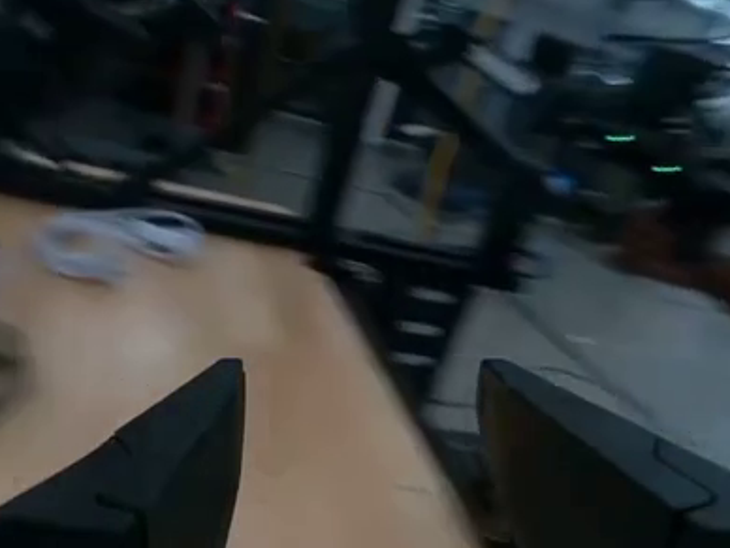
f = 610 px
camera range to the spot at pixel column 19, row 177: 58.8 centimeters
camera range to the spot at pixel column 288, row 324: 52.4 centimeters
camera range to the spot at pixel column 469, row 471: 33.8 centimeters
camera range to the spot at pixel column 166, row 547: 6.2 centimeters
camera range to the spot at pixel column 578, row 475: 7.6 centimeters
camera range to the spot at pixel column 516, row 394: 9.1 centimeters
